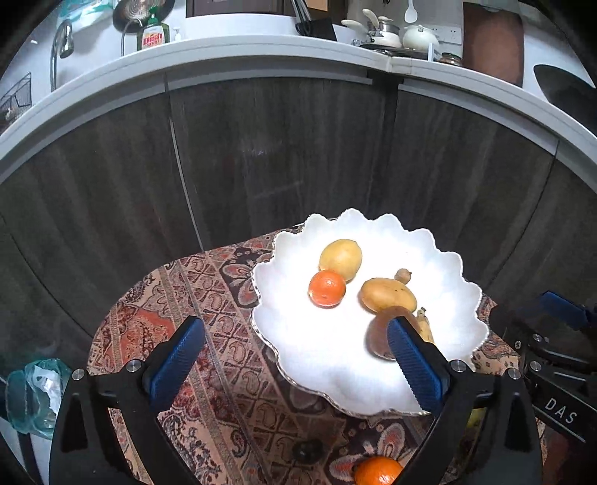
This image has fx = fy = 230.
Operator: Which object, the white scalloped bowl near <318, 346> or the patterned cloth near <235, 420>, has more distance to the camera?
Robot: The white scalloped bowl.
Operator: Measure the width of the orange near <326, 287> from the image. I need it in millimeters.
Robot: About 45mm.
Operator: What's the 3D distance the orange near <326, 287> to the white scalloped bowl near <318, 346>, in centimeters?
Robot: About 6.9cm.
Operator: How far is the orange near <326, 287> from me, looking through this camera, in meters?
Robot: About 0.265m.
